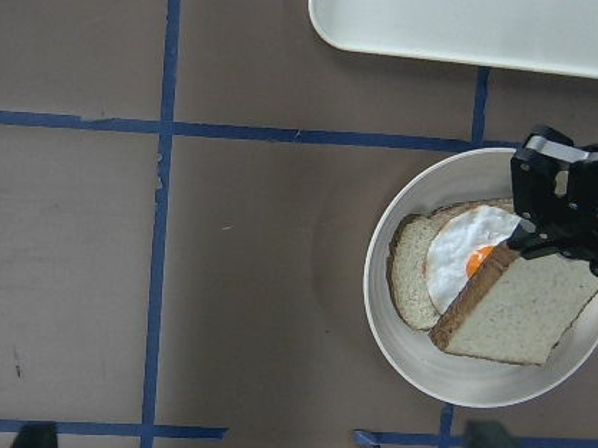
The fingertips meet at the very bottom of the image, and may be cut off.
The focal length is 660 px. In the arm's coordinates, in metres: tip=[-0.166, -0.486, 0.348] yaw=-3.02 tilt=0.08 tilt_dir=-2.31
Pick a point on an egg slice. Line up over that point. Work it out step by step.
Egg slice: pixel (468, 237)
Where the gripper would land: (195, 248)
Error right in the picture ≈ 0.203 m
Error up in the picture ≈ 0.005 m
Picture right, in the arm's axes = (cos(yaw), sin(yaw)) = (cos(-3.02), sin(-3.02)) = (-0.993, -0.121)
Picture up, in the arm's axes = (-sin(yaw), cos(yaw)) = (0.121, -0.993)
Move = error right × picture right + error up × picture up = 0.203 × (-0.993, -0.121) + 0.005 × (0.121, -0.993) = (-0.201, -0.030) m
New position = tip + move = (-0.166, -0.486) + (-0.201, -0.030) = (-0.367, -0.516) m
Distance to move = √((-0.201)² + (-0.030)²) = 0.203 m
Already lined up (within 0.02 m)? 0.203 ≥ 0.02, so no
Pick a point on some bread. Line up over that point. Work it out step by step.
Bread: pixel (519, 305)
Where the gripper would land: (195, 248)
Error right in the picture ≈ 0.219 m
Error up in the picture ≈ -0.037 m
Picture right, in the arm's axes = (cos(yaw), sin(yaw)) = (cos(-3.02), sin(-3.02)) = (-0.993, -0.121)
Picture up, in the arm's axes = (-sin(yaw), cos(yaw)) = (0.121, -0.993)
Move = error right × picture right + error up × picture up = 0.219 × (-0.993, -0.121) + (-0.037) × (0.121, -0.993) = (-0.222, 0.010) m
New position = tip + move = (-0.166, -0.486) + (-0.222, 0.010) = (-0.388, -0.476) m
Distance to move = √((-0.222)² + 0.010²) = 0.222 m
Already lined up (within 0.02 m)? 0.222 ≥ 0.02, so no
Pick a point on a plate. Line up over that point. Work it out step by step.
Plate: pixel (475, 175)
Where the gripper would land: (195, 248)
Error right in the picture ≈ 0.215 m
Error up in the picture ≈ 0.050 m
Picture right, in the arm's axes = (cos(yaw), sin(yaw)) = (cos(-3.02), sin(-3.02)) = (-0.993, -0.121)
Picture up, in the arm's axes = (-sin(yaw), cos(yaw)) = (0.121, -0.993)
Move = error right × picture right + error up × picture up = 0.215 × (-0.993, -0.121) + 0.050 × (0.121, -0.993) = (-0.207, -0.076) m
New position = tip + move = (-0.166, -0.486) + (-0.207, -0.076) = (-0.373, -0.562) m
Distance to move = √((-0.207)² + (-0.076)²) = 0.221 m
Already lined up (within 0.02 m)? 0.221 ≥ 0.02, so no
